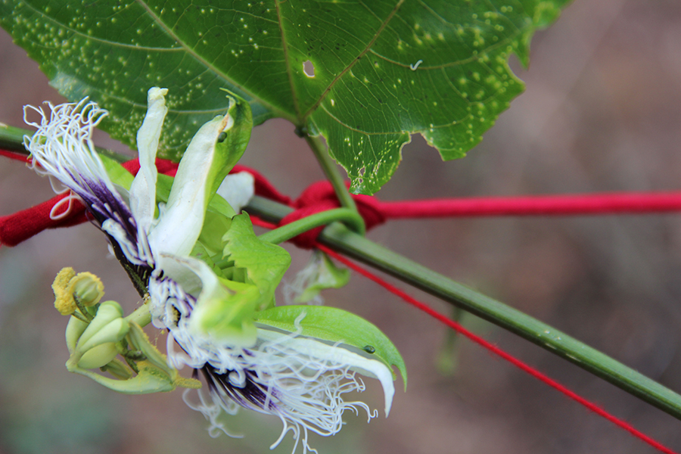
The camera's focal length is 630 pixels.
Roughly how long would you say the green leaf at x=336, y=330 is? Use a full sentence.
The overall length of the green leaf at x=336, y=330 works out to 0.025 m.
the green stem at x=314, y=223 how wide
Use a full sentence.
The green stem at x=314, y=223 is roughly 0.003 m across.
distance camera the green stem at x=314, y=223
Use a full sentence.
The green stem at x=314, y=223 sits 0.133 m from the camera.
How long do you think the white petal at x=148, y=160 is? Use a full sentence.
The longest side of the white petal at x=148, y=160 is approximately 0.023 m.
